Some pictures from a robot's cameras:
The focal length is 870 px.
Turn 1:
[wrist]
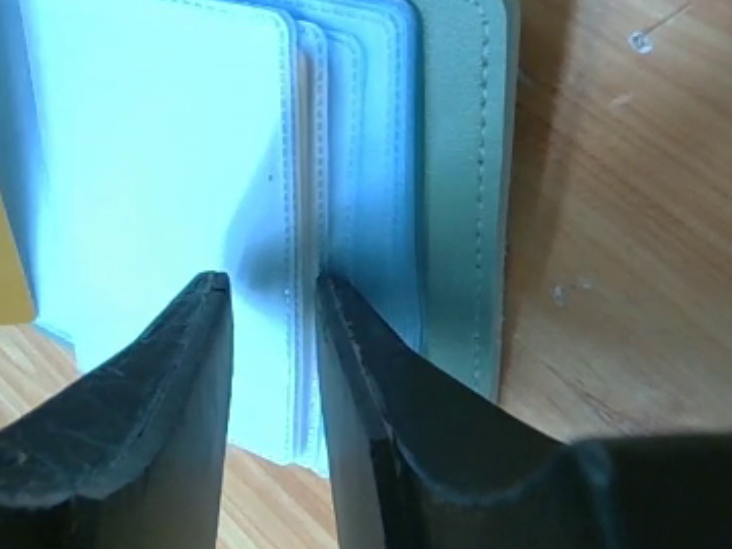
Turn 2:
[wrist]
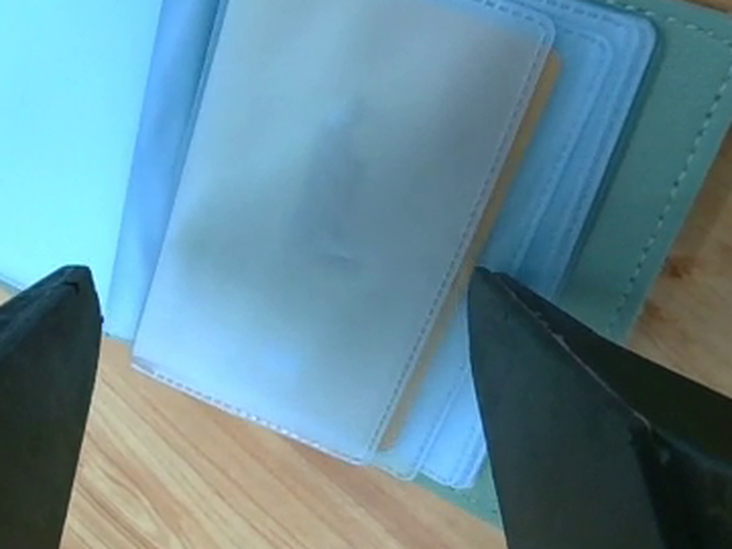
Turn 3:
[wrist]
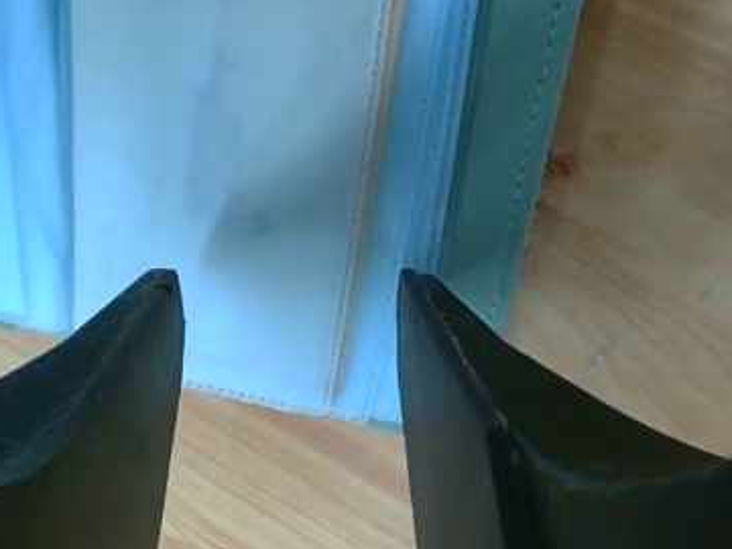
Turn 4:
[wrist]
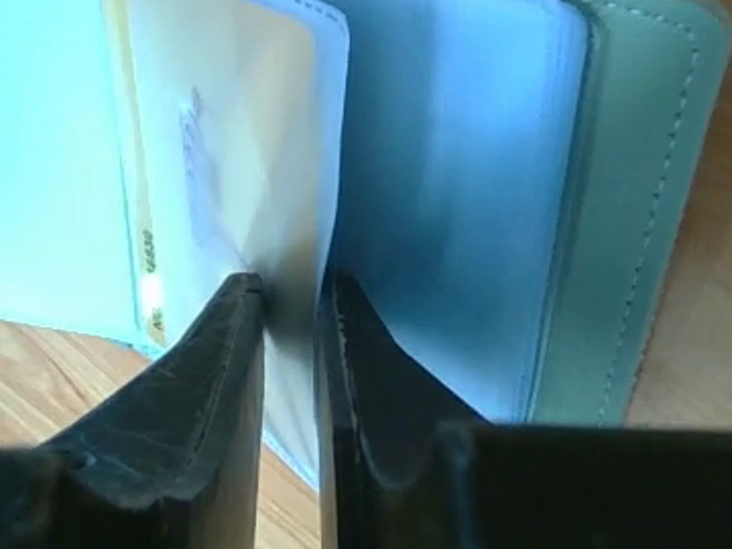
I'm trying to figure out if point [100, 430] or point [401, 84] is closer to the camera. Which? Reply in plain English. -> It looks like point [100, 430] is nearer.
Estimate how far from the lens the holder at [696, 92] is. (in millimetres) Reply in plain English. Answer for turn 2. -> Approximately 135mm.
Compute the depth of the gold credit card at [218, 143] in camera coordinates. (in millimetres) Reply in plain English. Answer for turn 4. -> Roughly 137mm.
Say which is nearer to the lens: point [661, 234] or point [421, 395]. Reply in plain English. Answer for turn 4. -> Point [421, 395] is closer to the camera.
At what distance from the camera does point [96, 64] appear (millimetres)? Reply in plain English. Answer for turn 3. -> 146mm.
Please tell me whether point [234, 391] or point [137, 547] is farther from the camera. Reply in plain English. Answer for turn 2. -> Point [137, 547] is deeper.
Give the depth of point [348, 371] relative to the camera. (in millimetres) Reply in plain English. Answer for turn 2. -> About 166mm from the camera.
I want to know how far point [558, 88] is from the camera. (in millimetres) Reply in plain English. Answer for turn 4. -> Its depth is about 113mm.
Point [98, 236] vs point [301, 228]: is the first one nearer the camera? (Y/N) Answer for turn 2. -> N
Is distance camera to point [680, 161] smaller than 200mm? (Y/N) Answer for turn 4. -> Y
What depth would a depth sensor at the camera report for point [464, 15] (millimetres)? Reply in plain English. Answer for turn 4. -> Roughly 114mm.
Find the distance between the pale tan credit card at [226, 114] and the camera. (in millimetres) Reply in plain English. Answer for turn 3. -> It's 146mm away.
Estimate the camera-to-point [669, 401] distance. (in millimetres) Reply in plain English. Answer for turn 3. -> The camera is 162mm from point [669, 401].
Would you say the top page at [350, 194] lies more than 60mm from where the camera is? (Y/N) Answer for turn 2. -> Y
